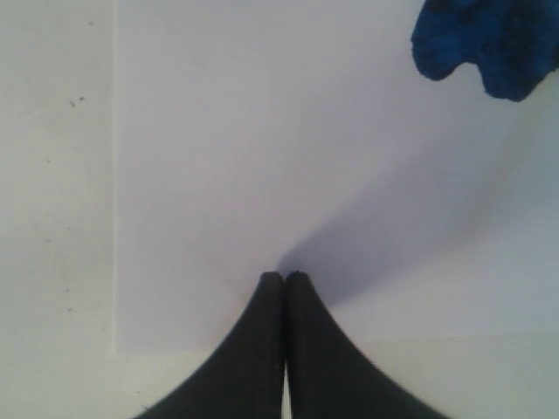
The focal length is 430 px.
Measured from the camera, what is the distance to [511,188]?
13.7cm

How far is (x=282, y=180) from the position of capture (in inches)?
4.75

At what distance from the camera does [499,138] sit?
13.3cm

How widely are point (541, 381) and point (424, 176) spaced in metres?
0.093

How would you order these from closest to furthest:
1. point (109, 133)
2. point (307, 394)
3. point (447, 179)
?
point (307, 394), point (109, 133), point (447, 179)

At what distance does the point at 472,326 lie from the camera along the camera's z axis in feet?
0.477

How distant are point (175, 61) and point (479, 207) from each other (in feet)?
0.331

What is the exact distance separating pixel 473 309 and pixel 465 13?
0.093 m

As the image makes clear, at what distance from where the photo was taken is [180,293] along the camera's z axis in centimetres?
12.2

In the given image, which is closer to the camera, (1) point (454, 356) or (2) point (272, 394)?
(2) point (272, 394)

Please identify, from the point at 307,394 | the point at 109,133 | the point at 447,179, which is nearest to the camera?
the point at 307,394

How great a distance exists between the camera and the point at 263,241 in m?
0.124

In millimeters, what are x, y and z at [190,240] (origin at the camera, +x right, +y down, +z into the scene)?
(-24, 14, 119)

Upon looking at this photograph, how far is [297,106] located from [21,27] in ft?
0.223

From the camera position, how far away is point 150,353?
0.124 metres

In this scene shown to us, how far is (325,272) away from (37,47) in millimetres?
95

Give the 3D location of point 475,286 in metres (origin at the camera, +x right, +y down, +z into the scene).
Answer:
(0.065, 0.032, 0.142)

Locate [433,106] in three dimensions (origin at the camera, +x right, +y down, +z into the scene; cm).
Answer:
(4.5, -2.4, 12.6)

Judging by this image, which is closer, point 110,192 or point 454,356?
point 110,192

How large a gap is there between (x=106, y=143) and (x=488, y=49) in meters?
0.109

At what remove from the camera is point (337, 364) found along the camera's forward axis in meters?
0.074

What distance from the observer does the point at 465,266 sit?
0.140 meters

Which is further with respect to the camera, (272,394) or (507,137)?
(507,137)
